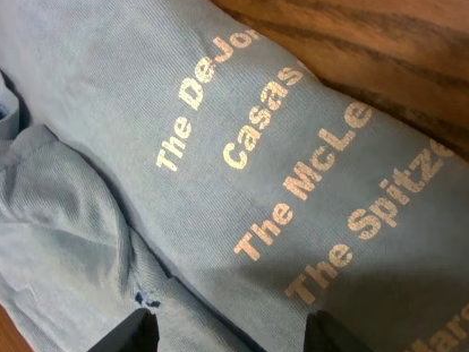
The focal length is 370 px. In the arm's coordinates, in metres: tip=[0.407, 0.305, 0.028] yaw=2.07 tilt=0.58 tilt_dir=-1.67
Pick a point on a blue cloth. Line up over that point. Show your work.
Blue cloth: pixel (206, 194)
Spot straight below the gripper: (259, 303)
Gap right in the image ≈ -0.019 m
Gap up in the image ≈ 0.032 m
Image right, in the arm's axes = (cos(yaw), sin(yaw)) = (cos(2.07), sin(2.07)) = (-0.479, 0.878)
Image up, in the arm's axes = (-sin(yaw), cos(yaw)) = (-0.878, -0.479)
Move = gap right × image right + gap up × image up = -0.019 × (-0.479, 0.878) + 0.032 × (-0.878, -0.479) = (-0.019, -0.032) m
New position = tip + move = (0.407, 0.305) + (-0.019, -0.032) = (0.388, 0.273) m
Length of the move = √((-0.019)² + (-0.032)²) = 0.037 m
Already lined up (within 0.02 m)? 0.037 ≥ 0.02, so no
